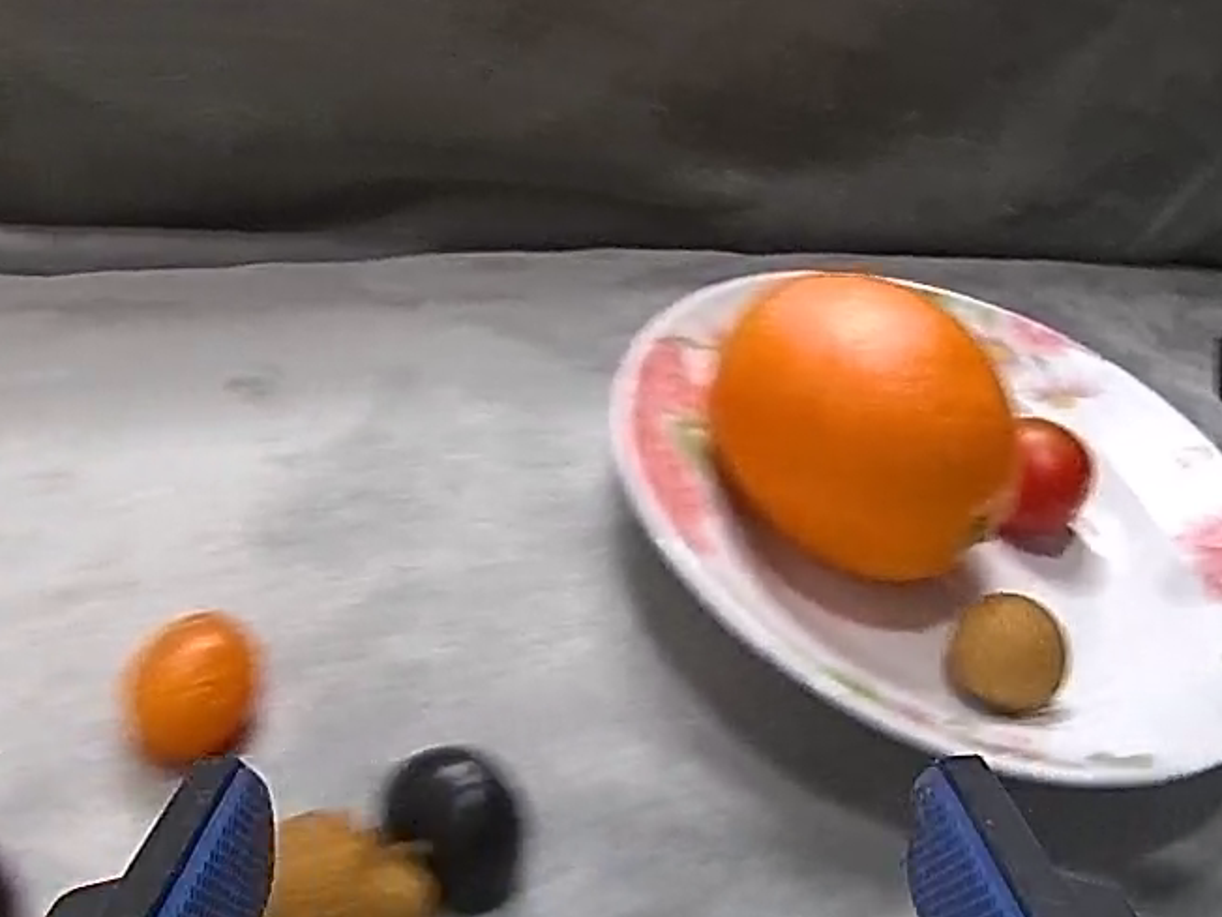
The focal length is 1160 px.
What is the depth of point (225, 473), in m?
0.259
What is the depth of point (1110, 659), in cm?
26.0
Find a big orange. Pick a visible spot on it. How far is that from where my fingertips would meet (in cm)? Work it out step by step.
Where the fingertips would meet: at (589, 774), depth ≈ 13.1 cm
Big orange: at (857, 417), depth ≈ 23.5 cm
Forward = object depth - fingertip depth = 23.5 - 13.1 = 10.4 cm
Right of the fingertips ≈ 5.5 cm
Down from the fingertips ≈ -4.7 cm
Total distance = sqrt(forward^2 + right^2 + down^2) = sqrt(10.4^2 + 5.5^2 + (-4.7)^2) = 12.7 cm
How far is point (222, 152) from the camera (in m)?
0.309
